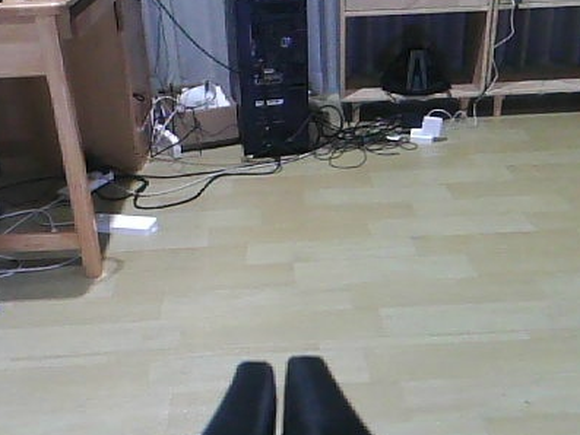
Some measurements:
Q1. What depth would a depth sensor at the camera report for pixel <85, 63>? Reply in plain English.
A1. Looking through the camera, pixel <85, 63> is about 249cm away.

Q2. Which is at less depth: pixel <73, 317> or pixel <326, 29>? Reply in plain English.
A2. Of pixel <73, 317> and pixel <326, 29>, nearest the camera position is pixel <73, 317>.

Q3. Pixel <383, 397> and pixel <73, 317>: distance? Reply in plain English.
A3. A straight line from pixel <383, 397> to pixel <73, 317> would be 81cm long.

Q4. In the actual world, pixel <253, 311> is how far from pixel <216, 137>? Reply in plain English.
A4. As the crow flies, pixel <253, 311> to pixel <216, 137> is 118cm.

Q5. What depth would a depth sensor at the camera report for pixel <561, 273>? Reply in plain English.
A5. Pixel <561, 273> is at a depth of 192cm.

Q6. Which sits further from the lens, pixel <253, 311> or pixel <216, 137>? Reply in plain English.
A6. Of pixel <216, 137> and pixel <253, 311>, the camera is farther from pixel <216, 137>.

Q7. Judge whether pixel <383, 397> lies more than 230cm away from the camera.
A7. no

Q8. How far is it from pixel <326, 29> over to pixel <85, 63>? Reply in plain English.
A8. The distance from pixel <326, 29> to pixel <85, 63> is 120cm.

